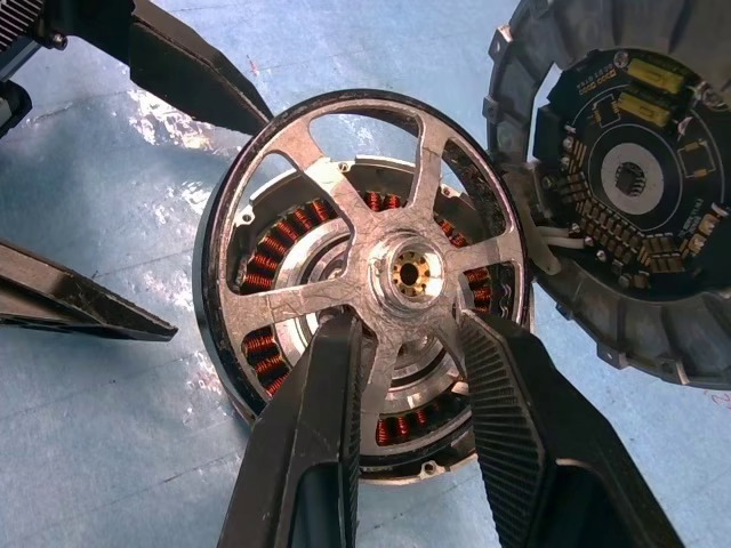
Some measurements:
[INFO] distance camera to the lid located at (640, 194): 10 centimetres
[INFO] pixel (447, 61) vs the spoked rotor located at (377, 257) closest: the spoked rotor located at (377, 257)
[INFO] estimated 3D distance, the lid located at (640, 194) to the spoked rotor located at (377, 257): 6 centimetres
